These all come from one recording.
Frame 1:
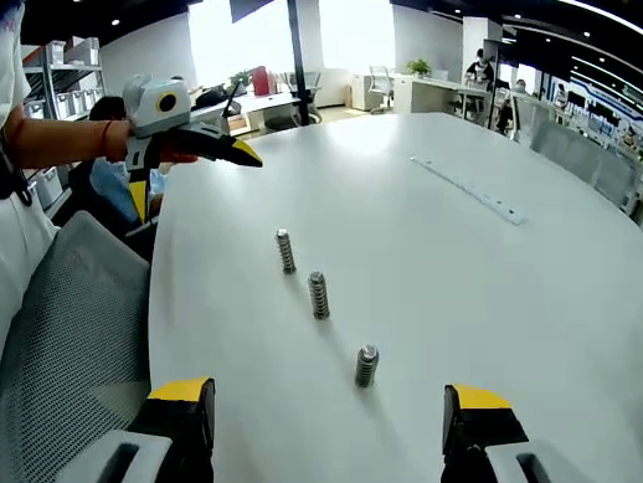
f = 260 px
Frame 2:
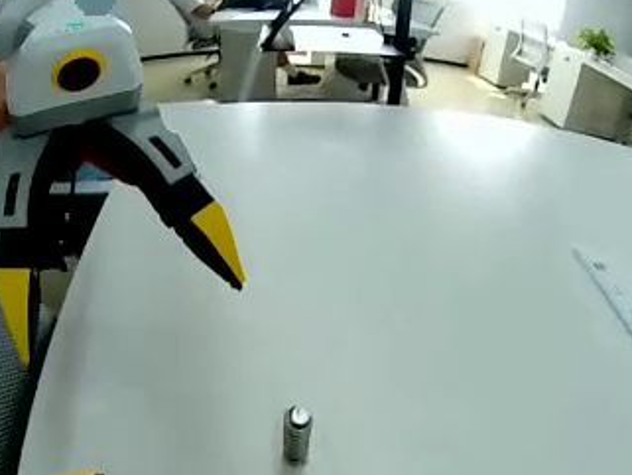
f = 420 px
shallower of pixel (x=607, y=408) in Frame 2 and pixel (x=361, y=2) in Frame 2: Pixel (x=607, y=408) in Frame 2.
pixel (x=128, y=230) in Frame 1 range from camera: 756 millimeters.
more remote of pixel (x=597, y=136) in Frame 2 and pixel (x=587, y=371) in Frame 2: Pixel (x=597, y=136) in Frame 2.
